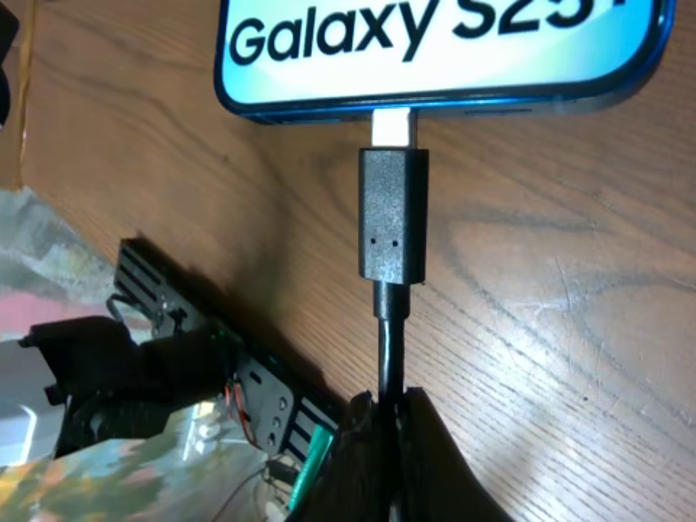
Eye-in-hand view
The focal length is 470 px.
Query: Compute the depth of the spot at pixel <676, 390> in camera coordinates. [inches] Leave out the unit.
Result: 9.0
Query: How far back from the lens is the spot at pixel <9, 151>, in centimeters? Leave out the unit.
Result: 74.9
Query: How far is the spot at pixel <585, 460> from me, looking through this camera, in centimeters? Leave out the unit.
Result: 26.0
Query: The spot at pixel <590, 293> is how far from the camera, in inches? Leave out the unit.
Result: 9.9
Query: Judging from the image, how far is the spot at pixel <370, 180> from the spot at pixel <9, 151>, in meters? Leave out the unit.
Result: 0.859
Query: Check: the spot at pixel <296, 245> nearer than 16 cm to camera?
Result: No.
